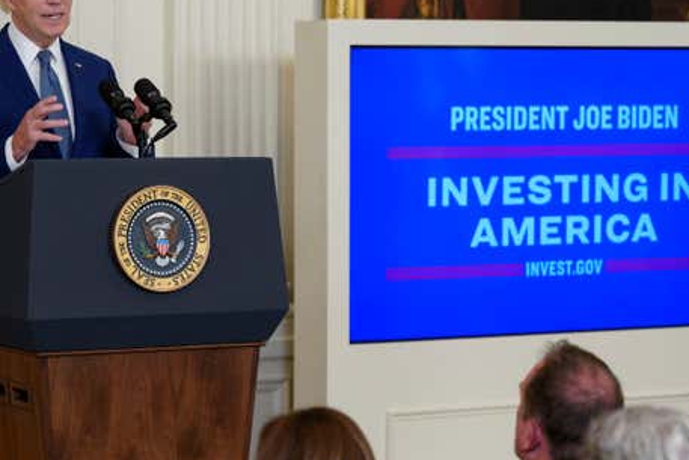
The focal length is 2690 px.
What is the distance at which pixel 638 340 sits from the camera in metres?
11.0

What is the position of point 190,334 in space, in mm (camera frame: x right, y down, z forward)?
(-374, 253, 6526)

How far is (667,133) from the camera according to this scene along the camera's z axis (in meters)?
11.0

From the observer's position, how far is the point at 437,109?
1044 centimetres

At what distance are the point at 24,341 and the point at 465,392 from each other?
442 centimetres

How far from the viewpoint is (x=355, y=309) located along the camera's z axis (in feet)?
33.8

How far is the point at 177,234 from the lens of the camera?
649cm

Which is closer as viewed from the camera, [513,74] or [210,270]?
[210,270]

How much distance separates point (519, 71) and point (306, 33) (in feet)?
3.08

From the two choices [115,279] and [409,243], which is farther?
[409,243]

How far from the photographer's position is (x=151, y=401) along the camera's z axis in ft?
21.3

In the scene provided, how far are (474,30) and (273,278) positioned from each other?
12.9ft

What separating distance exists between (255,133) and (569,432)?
534cm

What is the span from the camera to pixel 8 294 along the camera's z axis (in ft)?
21.1

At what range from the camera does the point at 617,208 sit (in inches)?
431

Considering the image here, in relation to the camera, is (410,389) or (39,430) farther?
(410,389)

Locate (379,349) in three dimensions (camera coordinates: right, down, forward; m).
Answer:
(0.13, 0.46, 10.32)

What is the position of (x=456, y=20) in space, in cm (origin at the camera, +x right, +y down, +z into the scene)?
(45, -84, 1078)

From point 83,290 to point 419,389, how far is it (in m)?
4.27

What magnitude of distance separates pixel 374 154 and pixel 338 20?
608mm

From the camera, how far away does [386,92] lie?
10.3m
